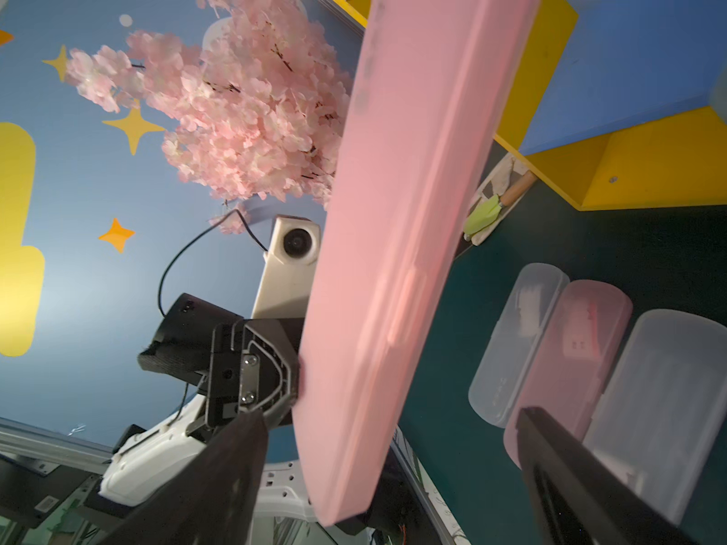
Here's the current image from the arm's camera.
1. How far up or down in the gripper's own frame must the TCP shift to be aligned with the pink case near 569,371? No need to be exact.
Down: 0.18 metres
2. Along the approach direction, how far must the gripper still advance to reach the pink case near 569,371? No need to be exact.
0.19 metres
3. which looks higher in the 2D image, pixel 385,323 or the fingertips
Pixel 385,323
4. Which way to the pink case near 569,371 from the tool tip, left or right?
Right
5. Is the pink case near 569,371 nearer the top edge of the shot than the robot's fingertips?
Yes
